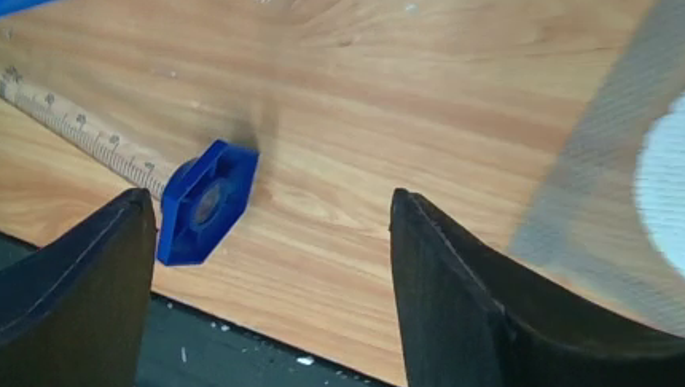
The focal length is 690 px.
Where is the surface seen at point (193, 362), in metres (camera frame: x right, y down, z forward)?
(-0.075, 0.084, 0.345)

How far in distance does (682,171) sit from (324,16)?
12.3cm

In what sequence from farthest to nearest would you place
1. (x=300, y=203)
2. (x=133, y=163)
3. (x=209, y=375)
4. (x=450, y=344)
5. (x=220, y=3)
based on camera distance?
(x=209, y=375) → (x=133, y=163) → (x=300, y=203) → (x=220, y=3) → (x=450, y=344)

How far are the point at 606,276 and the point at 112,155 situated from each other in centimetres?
21.1

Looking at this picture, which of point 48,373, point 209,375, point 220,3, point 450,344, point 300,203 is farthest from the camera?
point 209,375

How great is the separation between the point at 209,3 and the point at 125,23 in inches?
1.75

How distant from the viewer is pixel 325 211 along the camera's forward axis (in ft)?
0.906

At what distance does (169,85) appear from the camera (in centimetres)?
28.0

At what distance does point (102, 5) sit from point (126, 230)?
0.621ft

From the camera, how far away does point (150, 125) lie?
294 millimetres

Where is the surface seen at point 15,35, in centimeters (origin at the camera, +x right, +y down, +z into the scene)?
(-15.5, -7.4, 30.3)

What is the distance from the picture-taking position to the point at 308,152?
10.51 inches

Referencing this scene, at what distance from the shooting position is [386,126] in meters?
0.248

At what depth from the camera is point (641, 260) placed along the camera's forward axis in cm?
23.4

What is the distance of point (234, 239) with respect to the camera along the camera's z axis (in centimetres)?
30.1

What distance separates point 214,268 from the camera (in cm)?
31.5

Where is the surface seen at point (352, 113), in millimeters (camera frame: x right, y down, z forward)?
(3, -30, 252)

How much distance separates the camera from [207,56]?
0.266m

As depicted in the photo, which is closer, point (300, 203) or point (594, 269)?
point (594, 269)

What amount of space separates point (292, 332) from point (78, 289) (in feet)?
0.742

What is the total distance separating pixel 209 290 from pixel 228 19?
13.2cm

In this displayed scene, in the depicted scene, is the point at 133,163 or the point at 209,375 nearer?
the point at 133,163

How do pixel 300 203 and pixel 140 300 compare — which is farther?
pixel 300 203
